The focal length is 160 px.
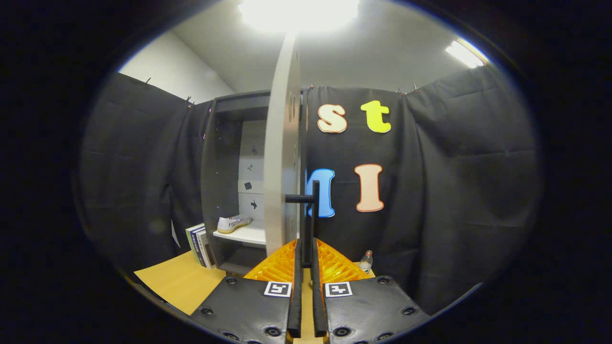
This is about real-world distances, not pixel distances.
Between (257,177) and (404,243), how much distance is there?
0.946 meters

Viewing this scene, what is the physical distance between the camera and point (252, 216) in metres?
0.739

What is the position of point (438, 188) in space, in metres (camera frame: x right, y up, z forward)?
(0.696, -0.064, 0.644)

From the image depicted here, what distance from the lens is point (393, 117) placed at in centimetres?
83.0

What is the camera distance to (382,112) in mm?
849

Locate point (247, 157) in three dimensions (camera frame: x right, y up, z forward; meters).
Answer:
(-0.326, 0.121, 0.765)

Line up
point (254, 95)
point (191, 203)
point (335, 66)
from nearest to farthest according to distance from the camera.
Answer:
1. point (254, 95)
2. point (191, 203)
3. point (335, 66)

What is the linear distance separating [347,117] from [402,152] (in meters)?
0.408

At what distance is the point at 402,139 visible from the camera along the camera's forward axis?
80.9 cm

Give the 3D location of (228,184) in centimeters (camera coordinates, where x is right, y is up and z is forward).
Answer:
(-37.6, -3.4, 64.8)

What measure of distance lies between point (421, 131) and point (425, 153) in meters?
0.173

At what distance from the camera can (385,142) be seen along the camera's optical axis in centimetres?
83.3

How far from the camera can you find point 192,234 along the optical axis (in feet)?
1.763

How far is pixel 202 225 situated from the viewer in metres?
0.662

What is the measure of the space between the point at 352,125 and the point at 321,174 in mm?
391

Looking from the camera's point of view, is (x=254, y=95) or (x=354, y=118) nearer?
(x=254, y=95)

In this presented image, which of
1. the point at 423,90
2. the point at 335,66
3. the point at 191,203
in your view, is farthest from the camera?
the point at 335,66

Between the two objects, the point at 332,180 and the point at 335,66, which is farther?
the point at 335,66

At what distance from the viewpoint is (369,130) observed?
0.852 m

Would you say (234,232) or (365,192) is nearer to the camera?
(234,232)

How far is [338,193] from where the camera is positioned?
845 millimetres

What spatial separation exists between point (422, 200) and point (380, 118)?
2.072ft

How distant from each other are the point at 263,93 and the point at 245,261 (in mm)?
828
